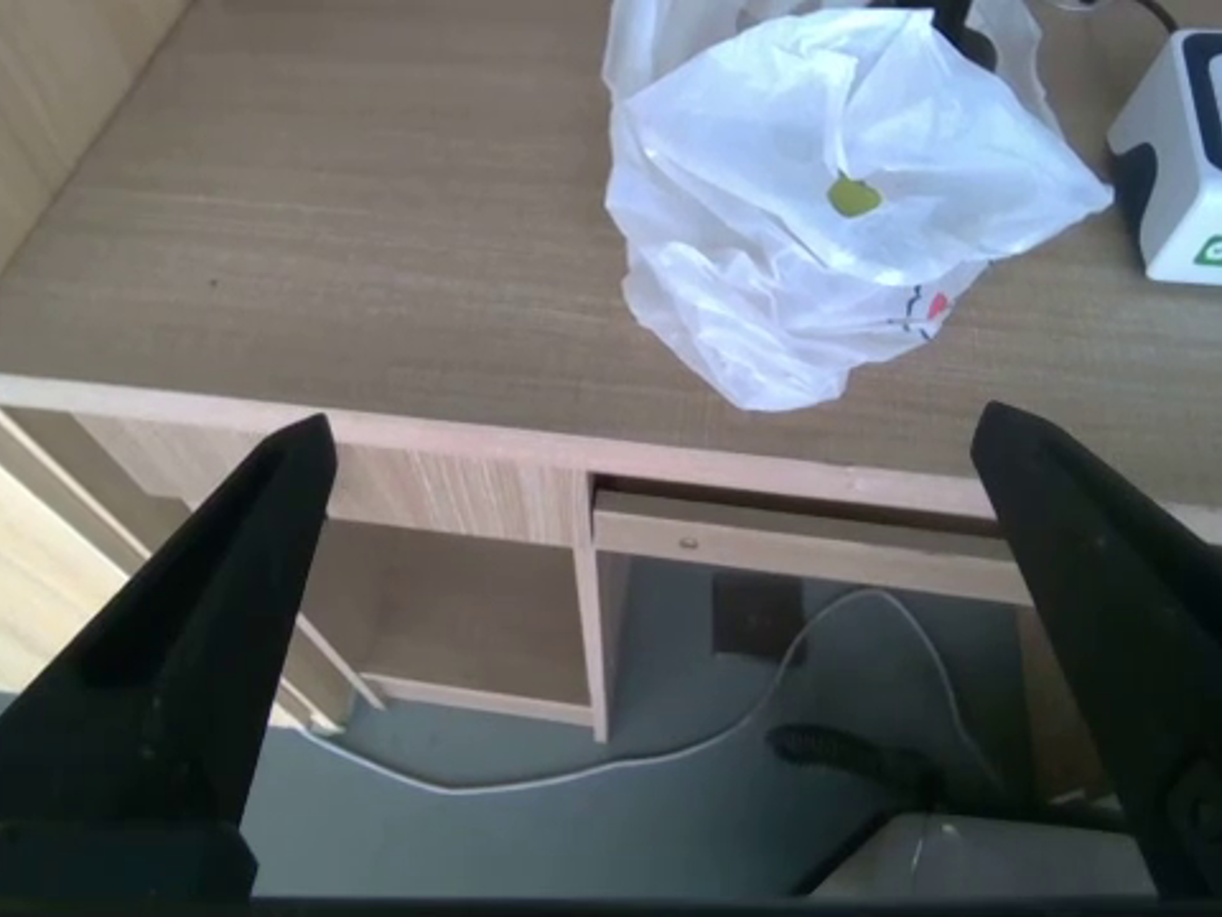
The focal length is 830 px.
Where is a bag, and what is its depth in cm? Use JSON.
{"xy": [841, 166], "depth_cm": 30.6}
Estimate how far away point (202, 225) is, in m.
0.439
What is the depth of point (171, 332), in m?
0.400
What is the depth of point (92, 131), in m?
0.475
